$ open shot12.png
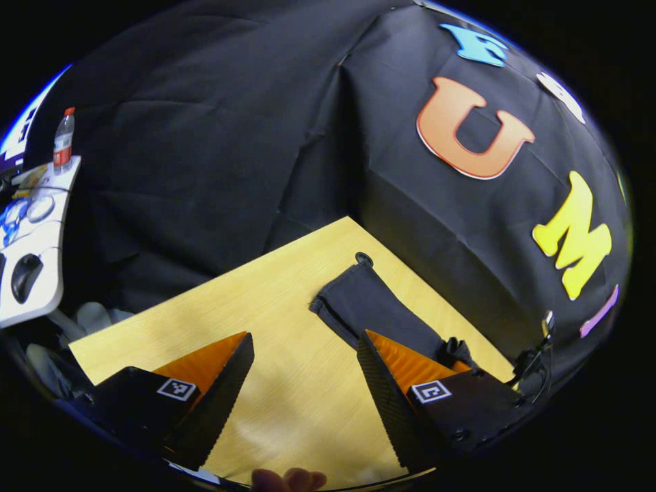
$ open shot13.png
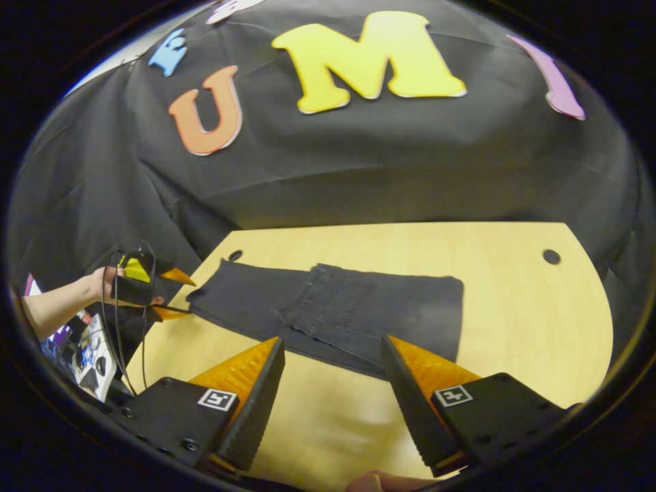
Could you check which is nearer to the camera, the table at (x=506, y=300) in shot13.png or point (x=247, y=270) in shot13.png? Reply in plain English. The table at (x=506, y=300) in shot13.png.
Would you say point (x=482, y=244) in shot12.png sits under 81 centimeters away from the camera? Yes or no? yes
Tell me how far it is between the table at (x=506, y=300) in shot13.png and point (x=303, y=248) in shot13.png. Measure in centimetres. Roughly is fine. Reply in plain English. Close to 49 centimeters.
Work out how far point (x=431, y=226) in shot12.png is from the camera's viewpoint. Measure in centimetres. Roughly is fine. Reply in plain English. Maybe 60 centimeters.
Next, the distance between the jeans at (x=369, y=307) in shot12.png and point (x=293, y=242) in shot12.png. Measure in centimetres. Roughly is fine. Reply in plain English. ~24 centimeters
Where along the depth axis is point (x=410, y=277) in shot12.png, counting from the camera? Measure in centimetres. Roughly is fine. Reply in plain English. 65 centimeters, roughly.
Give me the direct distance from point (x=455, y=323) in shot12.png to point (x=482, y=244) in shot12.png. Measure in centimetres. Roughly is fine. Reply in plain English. They're about 30 centimeters apart.
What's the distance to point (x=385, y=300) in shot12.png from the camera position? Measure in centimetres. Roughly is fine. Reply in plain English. I'd estimate 51 centimeters.
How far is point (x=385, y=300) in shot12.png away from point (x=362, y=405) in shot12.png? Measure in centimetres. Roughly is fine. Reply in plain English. roughly 29 centimeters
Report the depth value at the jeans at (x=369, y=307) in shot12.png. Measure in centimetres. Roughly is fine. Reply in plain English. The camera is 47 centimeters from the jeans at (x=369, y=307) in shot12.png.
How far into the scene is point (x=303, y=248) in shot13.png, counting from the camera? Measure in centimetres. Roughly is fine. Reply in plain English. Roughly 58 centimeters.
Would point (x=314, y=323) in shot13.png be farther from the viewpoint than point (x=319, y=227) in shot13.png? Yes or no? no
